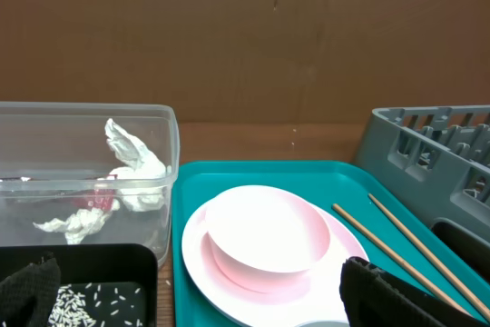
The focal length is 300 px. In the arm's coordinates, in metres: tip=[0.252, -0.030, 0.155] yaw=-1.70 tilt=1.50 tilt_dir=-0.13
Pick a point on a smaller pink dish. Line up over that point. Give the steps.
Smaller pink dish: at (269, 234)
Going straight down, the gripper lands: below the picture
Offset right in the picture: about 0.081 m
Offset up in the picture: about 0.161 m
Picture right, in the arm's axes = (cos(yaw), sin(yaw)) = (cos(-1.70), sin(-1.70)) = (-0.129, -0.992)
Picture up, in the arm's axes = (-sin(yaw), cos(yaw)) = (0.992, -0.129)
Move = offset right * picture right + offset up * picture up = 0.081 * (-0.129, -0.992) + 0.161 * (0.992, -0.129) = (0.149, -0.101) m
Target = tip + move = (0.252, -0.030) + (0.149, -0.101) = (0.401, -0.131) m
Length of the move = sqrt(0.149^2 + (-0.101)^2) = 0.180 m
Lined up before moving (within 0.02 m)? 0.180 >= 0.02, so no
